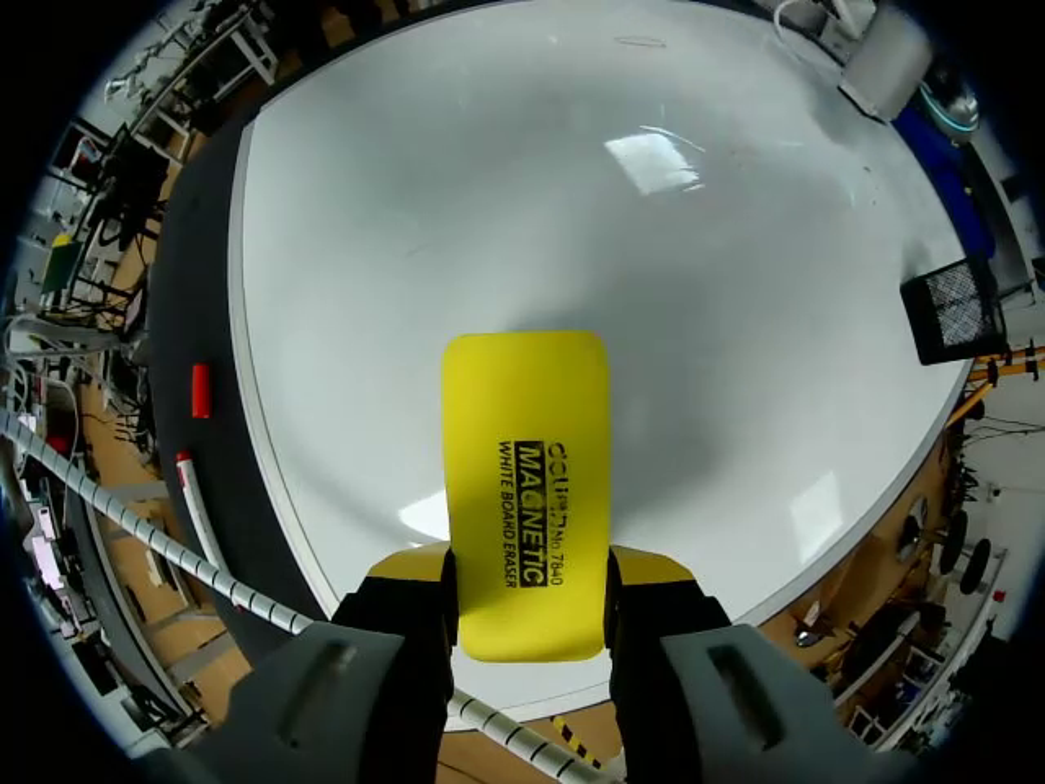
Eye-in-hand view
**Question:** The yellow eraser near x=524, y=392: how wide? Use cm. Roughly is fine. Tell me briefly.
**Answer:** Looks like 4 centimetres.

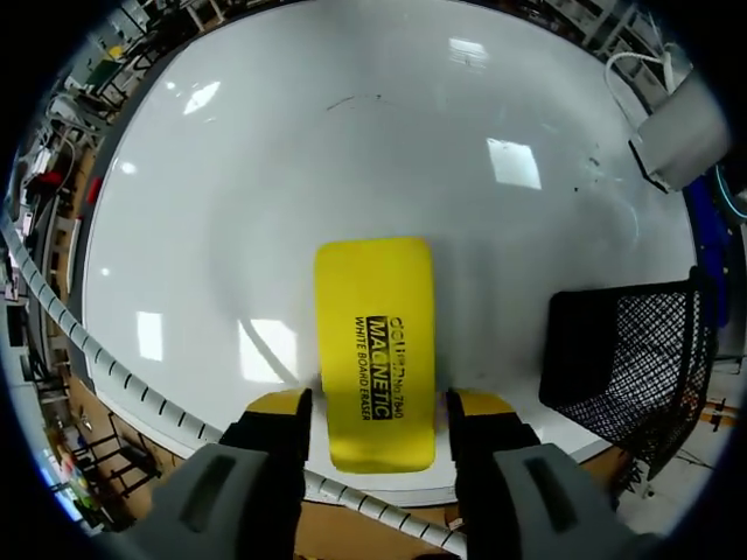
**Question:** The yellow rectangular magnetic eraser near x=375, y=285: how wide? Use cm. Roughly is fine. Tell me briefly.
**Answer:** Looks like 4 centimetres.

